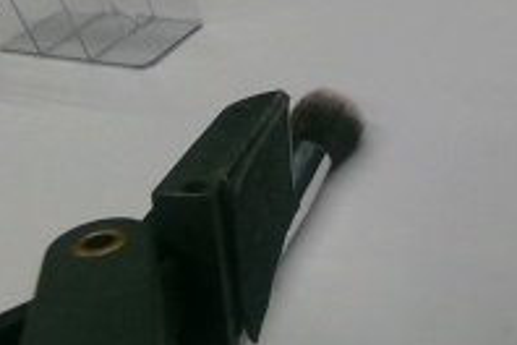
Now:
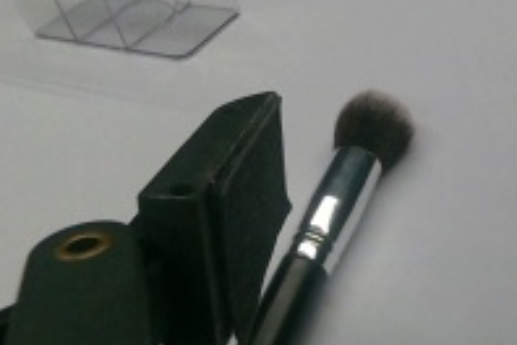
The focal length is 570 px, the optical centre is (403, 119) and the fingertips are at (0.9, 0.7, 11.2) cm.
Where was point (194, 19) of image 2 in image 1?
[157, 31]
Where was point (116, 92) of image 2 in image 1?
[78, 102]
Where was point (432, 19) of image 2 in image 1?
[389, 26]
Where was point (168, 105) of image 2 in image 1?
[130, 112]
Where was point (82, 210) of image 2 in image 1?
[40, 213]
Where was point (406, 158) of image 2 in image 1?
[356, 152]
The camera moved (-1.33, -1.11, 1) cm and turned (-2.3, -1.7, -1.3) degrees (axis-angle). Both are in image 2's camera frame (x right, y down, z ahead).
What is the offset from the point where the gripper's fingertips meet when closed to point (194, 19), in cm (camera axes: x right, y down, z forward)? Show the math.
Match in image 1: (157, 31)
Lens distortion: small
With the camera's turn undone = (157, 31) rotated by (2.3, 1.7, 1.3) degrees = (177, 3)
Shift in x = 177 - 194 = -17 px
Pixels from centre = 177 - 403 = -226 px
Depth = (focal length · move right - pixels from centre · move ahead) / shift = (570 · (-1.33) - (-226) · 1) / (-17) = (-758.1 - (-226)) / (-17) = -532.1 / (-17) = 31.3 cm
Right of the camera = (x - centre x) · depth / focal length = (194 - 403) · 31.3 / 570 = -11.5 cm
Down from the camera = (y - centre y) · depth / focal length = (19 - 119) · 31.3 / 570 = -5.5 cm
From the fingertips = (right, down, depth) - fingertips = (-11.5, -5.5, 31.3) - (0.9, 0.7, 11.2) = (-12.4, -6.2, 20.1) cm
Would closing now pinch that exact spot? no
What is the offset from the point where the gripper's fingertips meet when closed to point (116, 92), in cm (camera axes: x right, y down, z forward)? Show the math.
Match in image 1: (78, 102)
Lens distortion: small
With the camera's turn undone = (78, 102) rotated by (2.3, 1.7, 1.3) degrees = (100, 72)
Shift in y = 72 - 92 = -20 px
Pixels from centre = 72 - 119 = -47 px
Depth = (focal length · move down - pixels from centre · move ahead) / shift = (570 · (-1.11) - (-47) · 1) / (-20) = (-632.7 - (-47)) / (-20) = -585.7 / (-20) = 29.3 cm
Right of the camera = (x - centre x) · depth / focal length = (116 - 403) · 29.3 / 570 = -14.8 cm
Down from the camera = (y - centre y) · depth / focal length = (92 - 119) · 29.3 / 570 = -1.4 cm
From the fingertips = (right, down, depth) - fingertips = (-14.8, -1.4, 29.3) - (0.9, 0.7, 11.2) = (-15.7, -2.1, 18.1) cm
Would closing now pinch that exact spot? no
